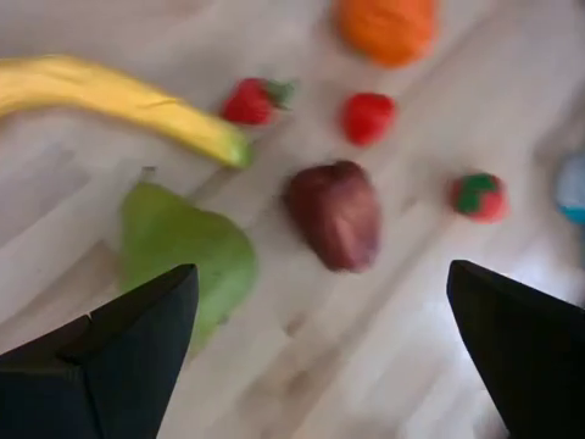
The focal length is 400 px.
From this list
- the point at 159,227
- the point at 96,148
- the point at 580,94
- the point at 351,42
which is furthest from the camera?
the point at 580,94

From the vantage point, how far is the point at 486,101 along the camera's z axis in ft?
1.27

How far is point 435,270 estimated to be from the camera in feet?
1.20

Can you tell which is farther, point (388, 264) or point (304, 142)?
point (388, 264)

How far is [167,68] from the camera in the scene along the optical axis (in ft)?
0.84

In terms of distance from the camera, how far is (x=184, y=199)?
0.867 ft

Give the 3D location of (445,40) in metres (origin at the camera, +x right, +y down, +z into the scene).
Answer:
(0.140, -0.164, 0.361)

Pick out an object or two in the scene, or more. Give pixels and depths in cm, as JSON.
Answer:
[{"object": "yellow banana", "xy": [66, 94], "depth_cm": 20.6}, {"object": "dark red fruit", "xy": [333, 214], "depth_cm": 24.7}, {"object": "green pear", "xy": [182, 251], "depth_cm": 20.8}]

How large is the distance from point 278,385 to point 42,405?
0.27 meters

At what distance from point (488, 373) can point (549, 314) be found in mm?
25

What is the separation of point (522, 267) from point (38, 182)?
44.1cm

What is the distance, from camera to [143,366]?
2.98 inches

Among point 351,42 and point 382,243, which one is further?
point 382,243

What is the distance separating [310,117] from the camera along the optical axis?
0.995ft

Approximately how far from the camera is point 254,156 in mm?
285

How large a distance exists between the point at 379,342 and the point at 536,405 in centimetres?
27.4

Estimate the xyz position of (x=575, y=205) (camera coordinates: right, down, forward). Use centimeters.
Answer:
(30.5, -1.5, 42.3)

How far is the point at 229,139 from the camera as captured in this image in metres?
0.25
